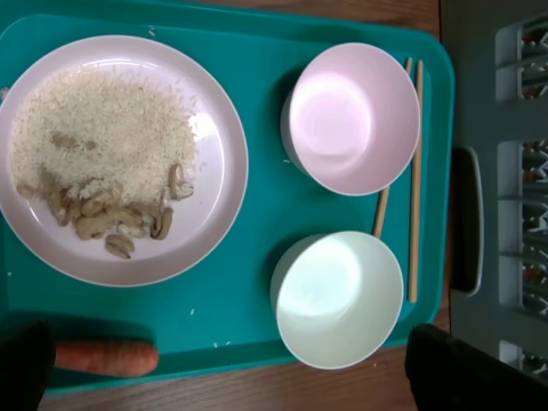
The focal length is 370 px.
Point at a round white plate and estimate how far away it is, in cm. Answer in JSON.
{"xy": [122, 53], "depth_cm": 27.3}
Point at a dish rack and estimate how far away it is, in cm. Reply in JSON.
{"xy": [521, 47], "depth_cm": 30.0}
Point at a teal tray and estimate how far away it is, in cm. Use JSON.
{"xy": [203, 309], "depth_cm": 32.3}
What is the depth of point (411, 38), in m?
0.335
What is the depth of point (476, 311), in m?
0.377
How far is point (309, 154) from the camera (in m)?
0.328
